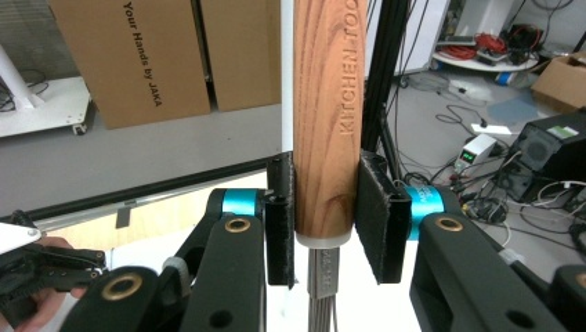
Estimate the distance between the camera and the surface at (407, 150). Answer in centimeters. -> approx. 177.4 centimetres
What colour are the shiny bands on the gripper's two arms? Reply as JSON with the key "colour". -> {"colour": "blue"}
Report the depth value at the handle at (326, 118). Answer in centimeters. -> approx. 9.2 centimetres
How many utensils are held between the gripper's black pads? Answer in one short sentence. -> The gripper is holding one utensil.
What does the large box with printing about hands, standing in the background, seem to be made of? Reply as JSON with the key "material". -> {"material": "cardboard"}
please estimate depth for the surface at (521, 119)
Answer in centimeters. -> approx. 201.7 centimetres
